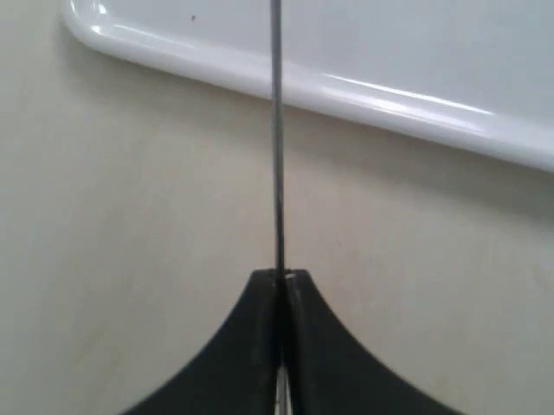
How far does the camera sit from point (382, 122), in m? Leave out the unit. 0.16
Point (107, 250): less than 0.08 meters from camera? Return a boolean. False
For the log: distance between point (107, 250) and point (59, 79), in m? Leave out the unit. 0.08
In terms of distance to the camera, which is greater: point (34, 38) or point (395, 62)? point (34, 38)
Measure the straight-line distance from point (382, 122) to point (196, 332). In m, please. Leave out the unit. 0.11
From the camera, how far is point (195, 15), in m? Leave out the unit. 0.18
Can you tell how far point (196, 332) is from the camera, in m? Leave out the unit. 0.17
